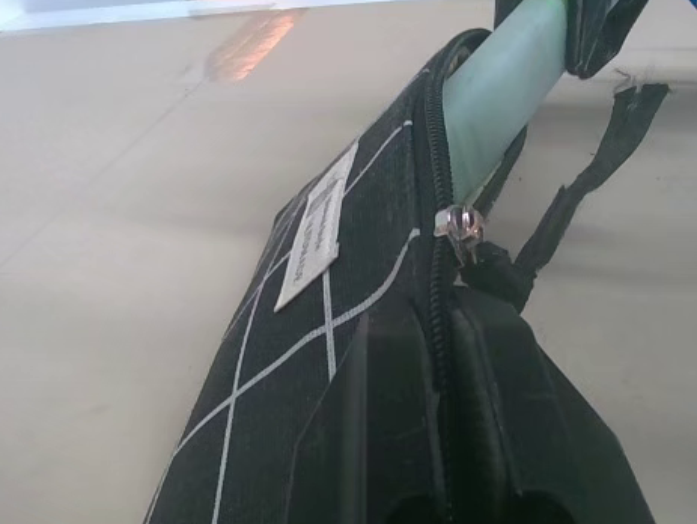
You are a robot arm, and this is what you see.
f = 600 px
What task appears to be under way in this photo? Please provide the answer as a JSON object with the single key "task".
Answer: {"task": "handling a zippered fabric case"}
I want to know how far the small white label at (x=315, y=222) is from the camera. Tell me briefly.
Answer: 19 cm, roughly.
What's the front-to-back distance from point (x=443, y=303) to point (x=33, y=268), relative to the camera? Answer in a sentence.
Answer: It's 23 cm deeper.
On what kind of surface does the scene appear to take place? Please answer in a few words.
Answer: A plain, pale, smooth surface.
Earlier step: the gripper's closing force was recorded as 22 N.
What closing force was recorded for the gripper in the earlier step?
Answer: The recorded closing force was 22 N.
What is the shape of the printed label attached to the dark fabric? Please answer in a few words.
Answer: A narrow, elongated rectangle.
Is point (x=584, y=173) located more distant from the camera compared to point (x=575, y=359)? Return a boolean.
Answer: true
